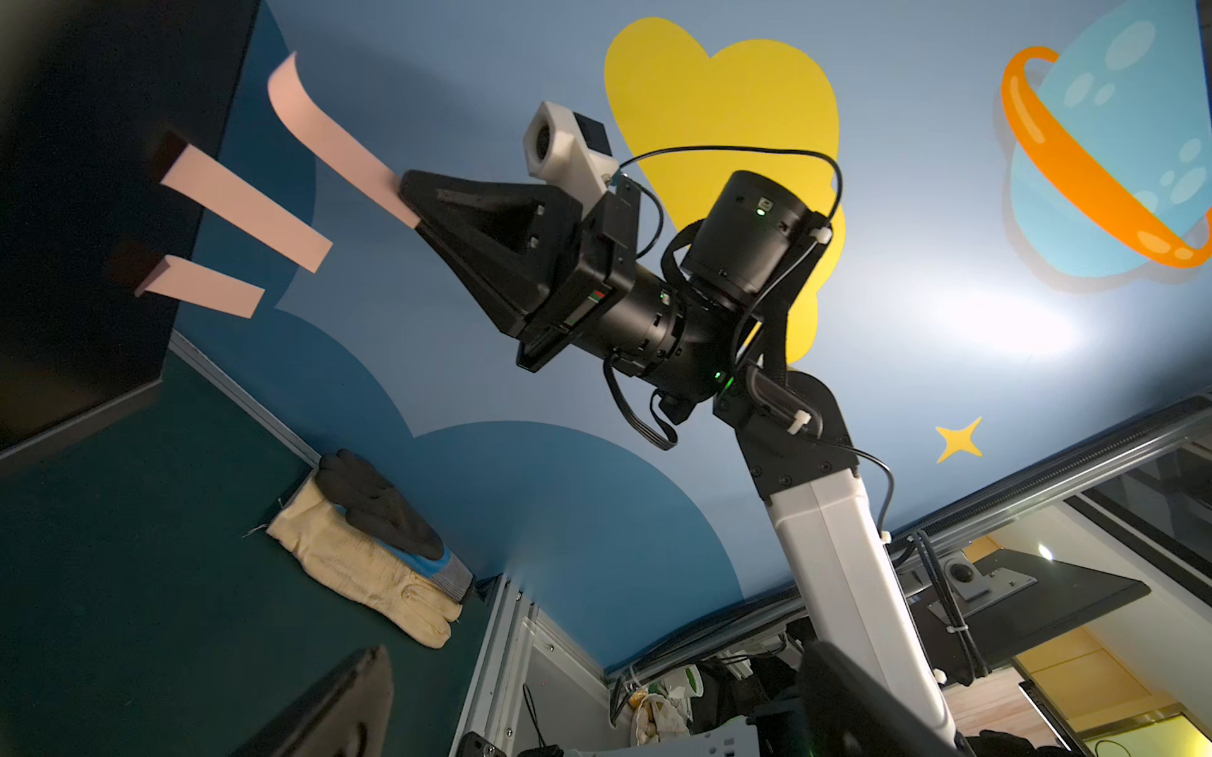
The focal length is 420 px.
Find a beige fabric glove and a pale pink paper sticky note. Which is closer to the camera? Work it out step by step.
Beige fabric glove: pixel (347, 561), depth ~ 48.2 cm
Pale pink paper sticky note: pixel (178, 279), depth ~ 20.0 cm
Depths: 20.0 < 48.2
Closer to the camera: pale pink paper sticky note
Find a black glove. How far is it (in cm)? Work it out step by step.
Location: (355, 487)
Endpoints: (325, 456), (419, 555)
Apparent size = sqrt((419 - 325)**2 + (555 - 456)**2) = 137 px
Real size ~ 15.9 cm
Distance from the camera = focal length * real size / apparent size = 420 * 15.9 / 137 = 48.7 cm
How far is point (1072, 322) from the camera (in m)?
0.479
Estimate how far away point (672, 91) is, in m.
0.393
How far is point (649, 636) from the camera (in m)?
0.735
